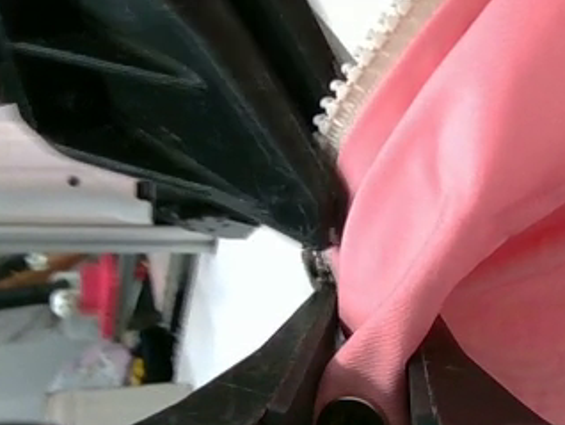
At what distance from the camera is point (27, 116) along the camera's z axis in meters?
0.164

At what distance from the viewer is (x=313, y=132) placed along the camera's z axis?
137mm

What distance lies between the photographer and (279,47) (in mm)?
137

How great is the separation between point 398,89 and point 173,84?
4.5 centimetres

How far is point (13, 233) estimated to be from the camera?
30.15 inches

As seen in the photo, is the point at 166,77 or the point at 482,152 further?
the point at 166,77

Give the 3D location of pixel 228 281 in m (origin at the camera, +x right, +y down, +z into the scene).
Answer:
(-0.061, 0.082, 0.849)

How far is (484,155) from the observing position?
0.102m

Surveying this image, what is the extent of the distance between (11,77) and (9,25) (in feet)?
0.041

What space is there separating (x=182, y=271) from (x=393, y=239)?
988 millimetres

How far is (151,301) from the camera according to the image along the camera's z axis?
131.7 centimetres

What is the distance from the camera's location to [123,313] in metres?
1.487

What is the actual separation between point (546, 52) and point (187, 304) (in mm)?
963

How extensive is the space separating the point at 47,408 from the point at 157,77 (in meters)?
0.841

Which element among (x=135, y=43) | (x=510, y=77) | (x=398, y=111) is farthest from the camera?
(x=135, y=43)

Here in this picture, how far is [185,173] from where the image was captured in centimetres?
15.0

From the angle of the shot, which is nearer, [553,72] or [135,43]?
[553,72]

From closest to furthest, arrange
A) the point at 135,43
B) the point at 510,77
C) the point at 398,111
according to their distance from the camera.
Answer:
the point at 510,77 → the point at 398,111 → the point at 135,43

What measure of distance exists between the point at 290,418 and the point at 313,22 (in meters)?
0.081

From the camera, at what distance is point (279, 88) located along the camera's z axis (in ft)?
0.441

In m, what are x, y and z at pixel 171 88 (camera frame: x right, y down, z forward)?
(-0.021, -0.024, 0.140)

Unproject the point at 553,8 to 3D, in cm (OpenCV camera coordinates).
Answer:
(4.2, -3.2, 10.4)

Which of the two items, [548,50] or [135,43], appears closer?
[548,50]
